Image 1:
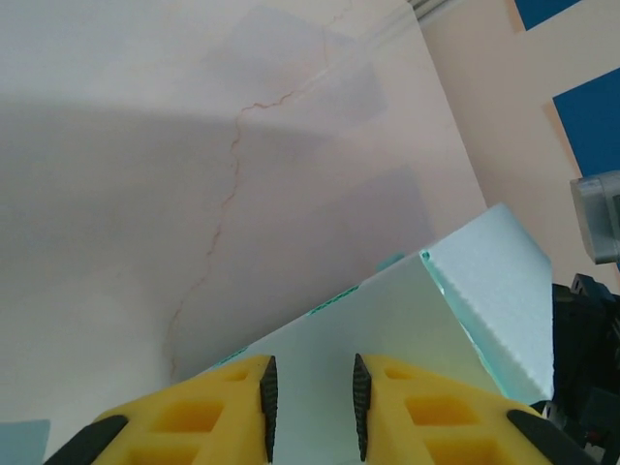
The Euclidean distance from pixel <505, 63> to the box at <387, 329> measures 656mm.
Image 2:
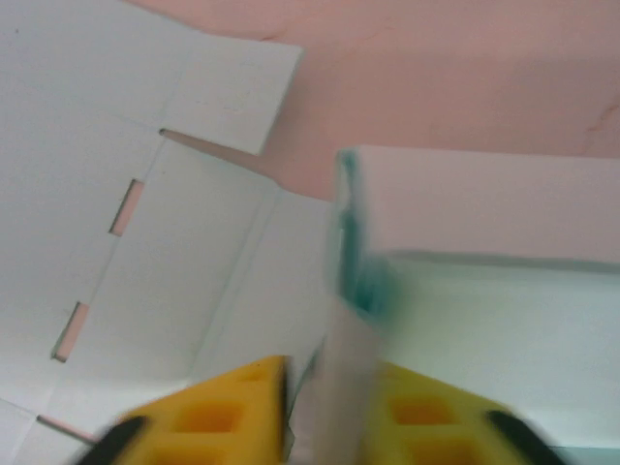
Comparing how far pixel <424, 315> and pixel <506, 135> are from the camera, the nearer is pixel <424, 315>.
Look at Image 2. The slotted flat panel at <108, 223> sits 129mm from the camera.
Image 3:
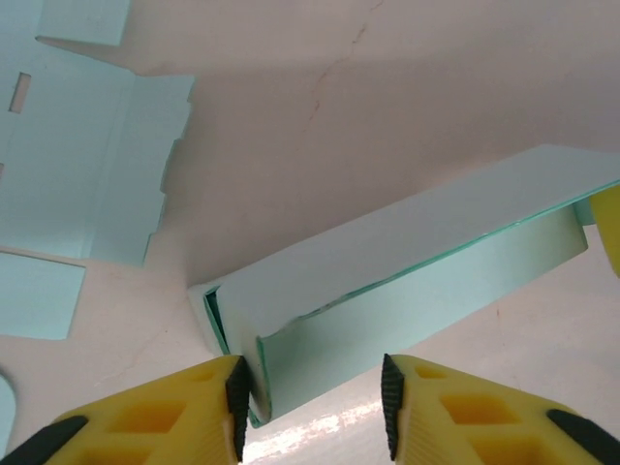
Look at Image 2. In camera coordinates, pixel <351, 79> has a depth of 134mm.
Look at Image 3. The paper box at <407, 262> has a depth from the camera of 97mm.
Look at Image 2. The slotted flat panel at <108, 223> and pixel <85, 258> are 14mm apart.
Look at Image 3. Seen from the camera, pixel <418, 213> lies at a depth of 124mm.
